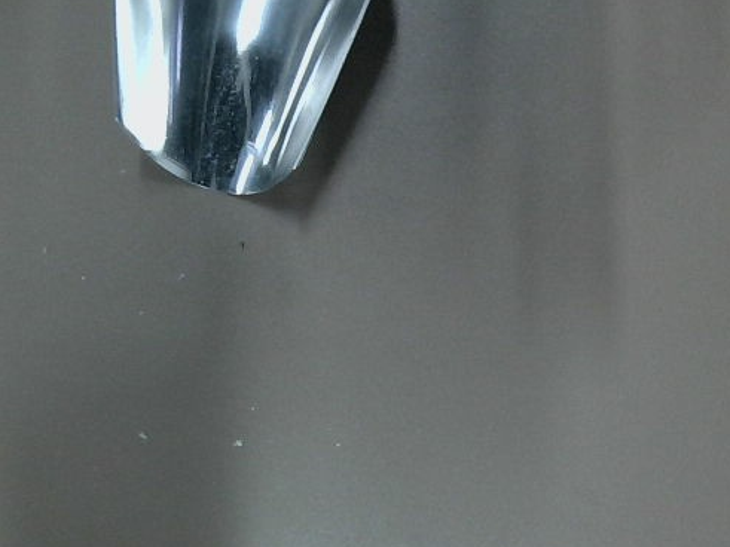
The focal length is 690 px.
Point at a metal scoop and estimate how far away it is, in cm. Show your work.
Pixel: (244, 67)
Endpoints: (118, 83), (335, 83)
Span in the image = 335 - 118 = 217 px
Physical span ~ 8.0 cm
Distance from the camera = focal length * physical span / span in the image = 690 * 8.0 / 217 = 25.4 cm
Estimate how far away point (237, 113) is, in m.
0.256
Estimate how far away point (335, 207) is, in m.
0.275
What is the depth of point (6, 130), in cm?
27.4
